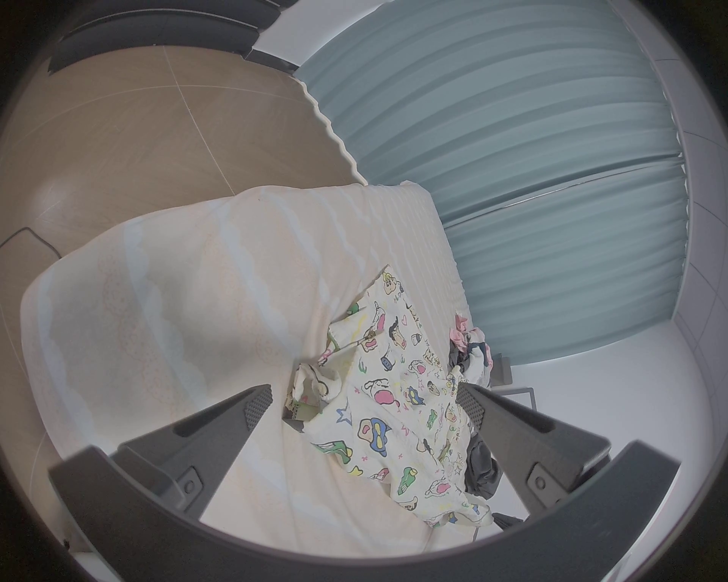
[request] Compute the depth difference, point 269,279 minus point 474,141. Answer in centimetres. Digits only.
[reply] -77.9
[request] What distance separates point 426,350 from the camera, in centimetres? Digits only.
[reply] 41.2
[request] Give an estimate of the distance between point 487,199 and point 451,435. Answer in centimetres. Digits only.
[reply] 133.2
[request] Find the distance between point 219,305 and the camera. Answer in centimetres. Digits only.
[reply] 12.1
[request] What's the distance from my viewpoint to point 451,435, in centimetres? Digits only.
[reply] 43.3
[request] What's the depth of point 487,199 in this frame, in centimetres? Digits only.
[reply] 109.7
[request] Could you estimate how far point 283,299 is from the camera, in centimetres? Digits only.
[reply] 16.7
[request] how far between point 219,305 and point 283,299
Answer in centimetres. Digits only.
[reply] 5.5
